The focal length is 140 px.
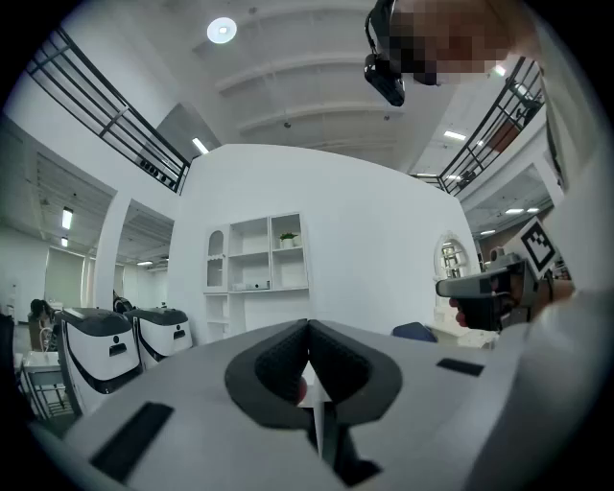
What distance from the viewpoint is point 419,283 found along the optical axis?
1142 millimetres

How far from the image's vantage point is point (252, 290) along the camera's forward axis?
110.4 centimetres

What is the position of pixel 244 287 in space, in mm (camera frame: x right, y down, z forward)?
(-513, 340, 1122)

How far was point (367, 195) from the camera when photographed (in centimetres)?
144.6

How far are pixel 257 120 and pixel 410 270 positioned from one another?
540.0 cm

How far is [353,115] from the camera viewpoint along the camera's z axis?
3.40 m

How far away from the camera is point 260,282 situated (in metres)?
1.11

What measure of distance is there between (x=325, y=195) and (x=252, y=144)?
161.0cm

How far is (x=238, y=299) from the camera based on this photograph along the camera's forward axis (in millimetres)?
1250

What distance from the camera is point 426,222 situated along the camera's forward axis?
4.187 feet

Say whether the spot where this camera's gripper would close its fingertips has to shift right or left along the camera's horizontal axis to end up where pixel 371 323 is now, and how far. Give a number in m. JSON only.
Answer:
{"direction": "right", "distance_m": 0.568}

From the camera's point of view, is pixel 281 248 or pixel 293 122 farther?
pixel 293 122

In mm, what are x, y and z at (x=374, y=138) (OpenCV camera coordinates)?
(2346, -3701, 4017)

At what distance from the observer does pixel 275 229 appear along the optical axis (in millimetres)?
1298

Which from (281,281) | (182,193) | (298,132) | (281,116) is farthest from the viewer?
(298,132)

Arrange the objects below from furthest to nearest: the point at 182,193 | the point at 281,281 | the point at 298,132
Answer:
the point at 298,132
the point at 182,193
the point at 281,281

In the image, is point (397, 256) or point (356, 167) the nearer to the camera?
point (397, 256)

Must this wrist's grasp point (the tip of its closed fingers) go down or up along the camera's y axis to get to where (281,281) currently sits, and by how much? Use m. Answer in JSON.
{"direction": "down", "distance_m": 0.277}

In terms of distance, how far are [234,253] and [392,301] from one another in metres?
1.54

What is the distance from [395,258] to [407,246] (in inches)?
7.05

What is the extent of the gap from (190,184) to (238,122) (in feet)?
10.47

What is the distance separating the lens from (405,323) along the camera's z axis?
106.8cm

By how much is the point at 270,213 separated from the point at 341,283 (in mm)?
1037

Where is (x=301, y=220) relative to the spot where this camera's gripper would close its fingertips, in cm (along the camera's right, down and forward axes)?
(-4.5, -27.4, 109.4)

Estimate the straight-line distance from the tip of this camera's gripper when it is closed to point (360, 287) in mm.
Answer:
1248

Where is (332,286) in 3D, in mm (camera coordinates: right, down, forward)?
(235, 360, 1260)

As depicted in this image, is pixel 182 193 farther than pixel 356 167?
Yes
